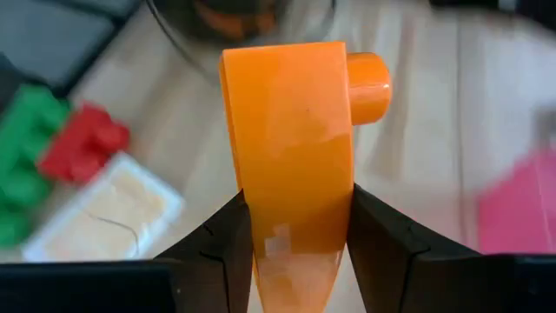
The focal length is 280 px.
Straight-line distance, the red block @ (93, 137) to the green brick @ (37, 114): 5.0 centimetres.
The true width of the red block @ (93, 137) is 4.0 centimetres.
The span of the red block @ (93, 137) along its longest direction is 5.8 centimetres.
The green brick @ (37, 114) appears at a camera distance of 22.1 centimetres.
